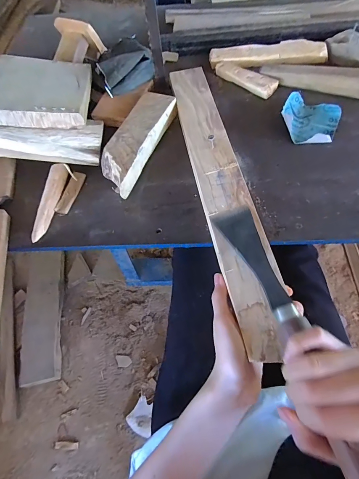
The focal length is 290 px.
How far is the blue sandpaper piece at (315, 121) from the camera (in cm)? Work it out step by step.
Endpoints: (281, 114), (341, 114)
Real size ≈ 9.4 cm
Apparent size = 341 - 281 = 60 px
Depth = focal length * real size / apparent size = 290 * 9.4 / 60 = 45.4 cm
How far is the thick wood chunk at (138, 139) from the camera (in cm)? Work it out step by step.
Endpoints: (173, 96), (117, 192)
Real size ≈ 16.4 cm
Apparent size = sqrt((173 - 117)^2 + (192 - 96)^2) = 111 px
Depth = focal length * real size / apparent size = 290 * 16.4 / 111 = 42.8 cm
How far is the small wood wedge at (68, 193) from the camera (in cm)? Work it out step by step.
Endpoints: (81, 172), (59, 214)
Real size ≈ 6.6 cm
Apparent size = sqrt((81 - 59)^2 + (214 - 172)^2) = 47 px
Depth = focal length * real size / apparent size = 290 * 6.6 / 47 = 40.7 cm
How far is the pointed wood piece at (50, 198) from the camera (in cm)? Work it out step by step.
Endpoints: (61, 163), (36, 242)
Real size ≈ 11.3 cm
Apparent size = sqrt((61 - 36)^2 + (242 - 163)^2) = 83 px
Depth = focal length * real size / apparent size = 290 * 11.3 / 83 = 39.5 cm
